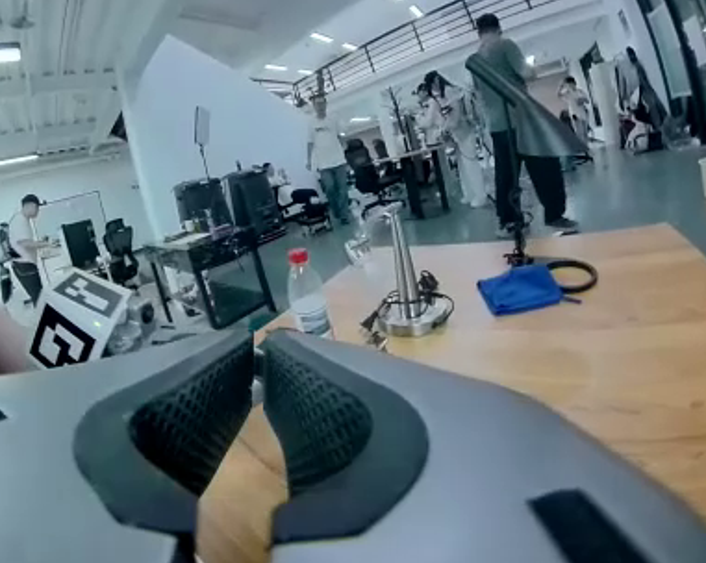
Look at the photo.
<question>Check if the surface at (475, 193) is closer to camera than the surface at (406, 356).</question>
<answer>no</answer>
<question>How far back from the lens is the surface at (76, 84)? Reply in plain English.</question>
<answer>The estimated depth of the surface at (76, 84) from the camera is 1.54 m.</answer>
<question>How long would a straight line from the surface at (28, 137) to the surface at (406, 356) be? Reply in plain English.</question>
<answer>From the surface at (28, 137) to the surface at (406, 356) it is 5.28 m.</answer>
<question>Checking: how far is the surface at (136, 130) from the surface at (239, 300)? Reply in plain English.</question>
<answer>Straight-line distance, the surface at (136, 130) to the surface at (239, 300): 2.33 m.</answer>
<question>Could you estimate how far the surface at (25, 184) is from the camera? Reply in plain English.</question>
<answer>The surface at (25, 184) appears at a camera distance of 2.11 m.</answer>
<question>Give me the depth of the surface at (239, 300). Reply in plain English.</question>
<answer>From the viewpoint of this photo, the surface at (239, 300) is 1.98 m away.</answer>
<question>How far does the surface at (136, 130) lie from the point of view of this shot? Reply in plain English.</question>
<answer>The camera is separated from the surface at (136, 130) by 2.13 m.</answer>
